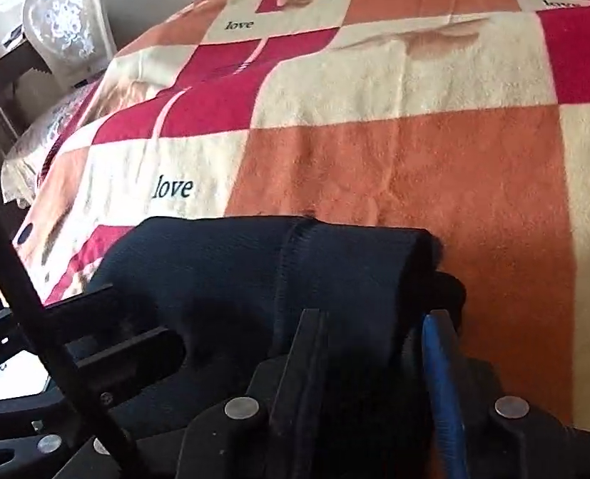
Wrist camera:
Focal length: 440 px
<question>Can you tell if the point at [391, 18] is more than 100 centimeters away from the camera?</question>
<answer>No</answer>
<question>How far away from the viewer does the point at [126, 226] sit? Reply in plain English.</question>
<answer>The range from the camera to the point at [126, 226] is 40.9 centimeters.</answer>
<question>Please tell me the depth of the point at [3, 77] as seen from the camera. Reply in plain English.</question>
<answer>The point at [3, 77] is at a depth of 140.7 centimeters.</answer>
<question>Given 200 centimeters, is the point at [95, 65] nearer the camera than that?</question>
<answer>Yes</answer>
<question>How far is the point at [50, 94] from the point at [450, 110]? Reply in plain English.</question>
<answer>The Euclidean distance from the point at [50, 94] to the point at [450, 110] measures 229.8 centimeters.</answer>
<question>Say the depth of the point at [450, 110]. Reply in plain English.</question>
<answer>The point at [450, 110] sits 29.3 centimeters from the camera.</answer>
<question>In terms of depth, which comes first from the camera: the point at [150, 55] or the point at [50, 94]? Reply in plain English.</question>
<answer>Of the point at [150, 55] and the point at [50, 94], the one in front from the camera's view is the point at [150, 55].</answer>
